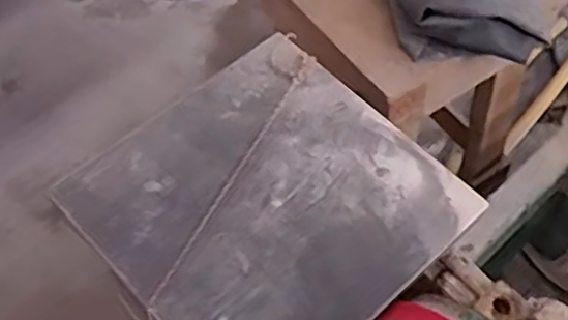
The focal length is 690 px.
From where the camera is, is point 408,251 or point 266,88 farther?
point 266,88

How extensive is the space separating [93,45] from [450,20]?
815 millimetres

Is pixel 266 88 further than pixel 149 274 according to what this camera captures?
Yes

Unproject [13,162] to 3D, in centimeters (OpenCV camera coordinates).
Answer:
(-49.6, 0.4, 130.0)

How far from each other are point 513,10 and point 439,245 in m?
0.275

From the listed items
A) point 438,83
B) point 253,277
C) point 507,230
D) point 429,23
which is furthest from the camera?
point 507,230

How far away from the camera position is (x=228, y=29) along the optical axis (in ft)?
4.355

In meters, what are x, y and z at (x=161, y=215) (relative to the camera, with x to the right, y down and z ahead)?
(-0.115, 0.053, 0.659)

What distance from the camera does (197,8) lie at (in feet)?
4.470

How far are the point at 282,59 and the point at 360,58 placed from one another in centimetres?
9.9

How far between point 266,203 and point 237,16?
2.420 feet

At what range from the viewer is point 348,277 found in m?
0.631

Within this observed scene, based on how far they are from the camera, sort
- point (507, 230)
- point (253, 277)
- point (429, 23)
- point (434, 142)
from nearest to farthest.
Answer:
1. point (253, 277)
2. point (429, 23)
3. point (507, 230)
4. point (434, 142)

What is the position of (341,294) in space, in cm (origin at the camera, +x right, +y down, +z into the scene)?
(5.3, 12.2, 62.6)

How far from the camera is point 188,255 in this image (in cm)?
63.9

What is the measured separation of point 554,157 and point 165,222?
561mm

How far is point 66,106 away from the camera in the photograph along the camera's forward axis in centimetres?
133.6

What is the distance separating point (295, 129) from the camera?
27.32 inches

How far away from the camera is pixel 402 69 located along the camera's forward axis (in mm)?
759

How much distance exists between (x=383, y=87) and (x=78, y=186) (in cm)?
33.5

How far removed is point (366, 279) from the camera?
2.068 ft

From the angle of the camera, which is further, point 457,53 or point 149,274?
point 457,53

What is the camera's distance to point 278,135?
69.1 centimetres
